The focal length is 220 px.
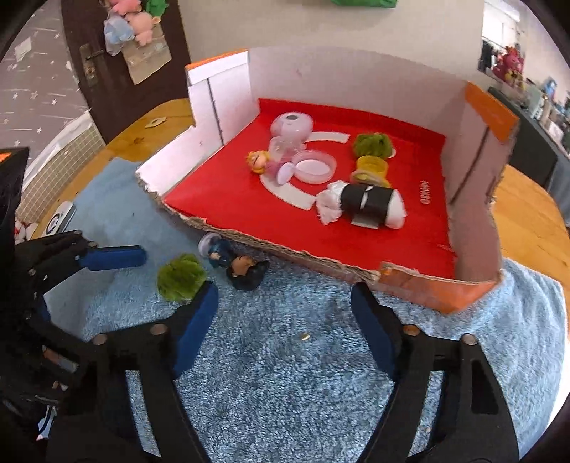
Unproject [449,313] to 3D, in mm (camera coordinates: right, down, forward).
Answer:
(113, 59, 109)

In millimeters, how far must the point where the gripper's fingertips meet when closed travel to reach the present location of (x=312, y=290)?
20

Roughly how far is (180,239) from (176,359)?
0.127 meters

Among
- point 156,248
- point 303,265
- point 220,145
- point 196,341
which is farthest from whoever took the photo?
point 220,145

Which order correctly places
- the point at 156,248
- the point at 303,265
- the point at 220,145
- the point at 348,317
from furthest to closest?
the point at 220,145, the point at 156,248, the point at 303,265, the point at 348,317

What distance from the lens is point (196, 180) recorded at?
0.691ft

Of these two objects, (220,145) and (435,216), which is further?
(220,145)

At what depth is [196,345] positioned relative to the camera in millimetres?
80

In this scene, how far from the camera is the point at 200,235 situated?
6.73 inches

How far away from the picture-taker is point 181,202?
7.44 inches

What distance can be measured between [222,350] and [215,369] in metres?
0.014

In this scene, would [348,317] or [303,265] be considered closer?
[348,317]

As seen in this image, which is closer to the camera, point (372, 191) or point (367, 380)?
point (367, 380)

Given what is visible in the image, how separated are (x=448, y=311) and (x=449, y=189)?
0.424 feet

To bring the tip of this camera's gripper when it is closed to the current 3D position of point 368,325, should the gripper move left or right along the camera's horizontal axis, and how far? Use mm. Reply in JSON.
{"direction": "right", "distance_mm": 36}

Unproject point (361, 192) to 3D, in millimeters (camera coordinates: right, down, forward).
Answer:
(57, -26, 152)

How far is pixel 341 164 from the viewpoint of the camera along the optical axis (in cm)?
21.0

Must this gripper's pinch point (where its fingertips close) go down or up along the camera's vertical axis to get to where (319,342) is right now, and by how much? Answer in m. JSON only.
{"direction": "down", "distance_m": 0.031}

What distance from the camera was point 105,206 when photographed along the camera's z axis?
21.6 centimetres

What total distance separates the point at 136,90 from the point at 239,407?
1444 millimetres

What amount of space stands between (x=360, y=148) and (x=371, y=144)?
13 millimetres

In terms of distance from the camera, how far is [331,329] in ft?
0.394

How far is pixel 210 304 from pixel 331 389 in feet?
0.274

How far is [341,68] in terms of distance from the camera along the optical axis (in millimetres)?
201

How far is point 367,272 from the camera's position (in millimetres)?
84

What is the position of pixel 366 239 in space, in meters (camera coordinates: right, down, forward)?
(0.059, 0.009, 0.150)

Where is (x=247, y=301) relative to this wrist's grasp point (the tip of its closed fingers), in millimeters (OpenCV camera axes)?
(-25, 12, 8)
